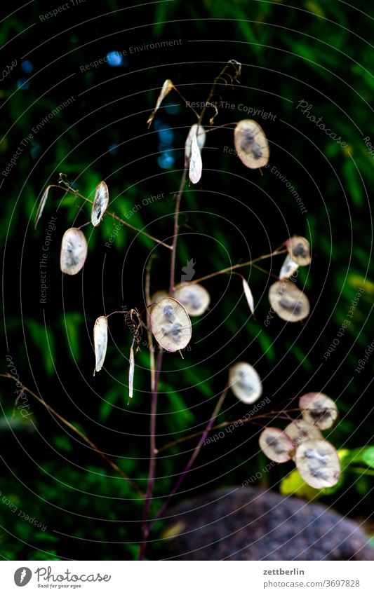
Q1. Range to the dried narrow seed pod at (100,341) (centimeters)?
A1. Roughly 59.9 cm.

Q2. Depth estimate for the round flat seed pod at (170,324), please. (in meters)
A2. Roughly 0.590 m.

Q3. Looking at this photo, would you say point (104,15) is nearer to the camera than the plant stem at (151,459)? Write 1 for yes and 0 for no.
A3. 0

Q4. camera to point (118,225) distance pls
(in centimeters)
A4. Roughly 95.9 cm.

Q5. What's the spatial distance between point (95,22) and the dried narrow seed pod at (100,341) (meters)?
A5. Roughly 0.522 m.

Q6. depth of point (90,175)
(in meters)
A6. Roughly 0.982 m.

